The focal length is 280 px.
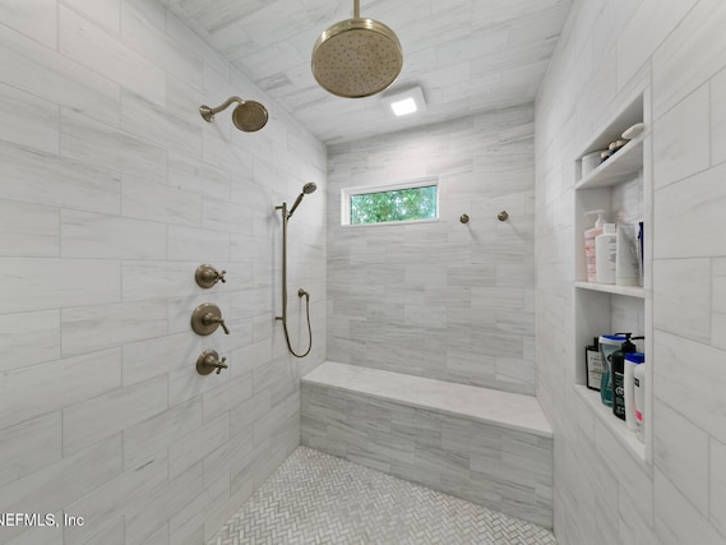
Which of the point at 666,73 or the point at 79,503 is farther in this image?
the point at 79,503

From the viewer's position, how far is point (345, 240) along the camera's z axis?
225 centimetres

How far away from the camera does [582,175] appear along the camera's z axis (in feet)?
3.67

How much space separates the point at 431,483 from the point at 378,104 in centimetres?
230

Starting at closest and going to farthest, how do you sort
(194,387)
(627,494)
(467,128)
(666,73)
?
1. (666,73)
2. (627,494)
3. (194,387)
4. (467,128)

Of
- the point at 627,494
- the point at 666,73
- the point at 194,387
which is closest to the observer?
the point at 666,73

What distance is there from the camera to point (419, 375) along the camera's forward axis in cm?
206

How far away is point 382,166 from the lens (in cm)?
216

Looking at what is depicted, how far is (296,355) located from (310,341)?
17cm

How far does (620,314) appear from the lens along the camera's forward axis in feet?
3.55

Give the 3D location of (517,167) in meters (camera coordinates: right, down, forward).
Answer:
(0.99, -0.67, 1.84)

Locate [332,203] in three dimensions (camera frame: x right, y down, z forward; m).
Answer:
(-0.26, -0.57, 2.29)

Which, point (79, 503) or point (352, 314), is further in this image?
point (352, 314)

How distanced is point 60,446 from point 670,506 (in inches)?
61.7

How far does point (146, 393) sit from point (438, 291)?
5.65ft

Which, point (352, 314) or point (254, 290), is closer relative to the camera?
point (254, 290)

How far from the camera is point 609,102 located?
0.88 m

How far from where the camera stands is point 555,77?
1391 millimetres

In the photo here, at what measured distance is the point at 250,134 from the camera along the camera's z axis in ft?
4.97

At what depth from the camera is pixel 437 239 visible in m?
2.02

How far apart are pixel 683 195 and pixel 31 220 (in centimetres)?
157

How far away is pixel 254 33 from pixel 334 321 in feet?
6.06

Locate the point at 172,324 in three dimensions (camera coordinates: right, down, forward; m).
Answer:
(-0.79, 0.22, 1.11)
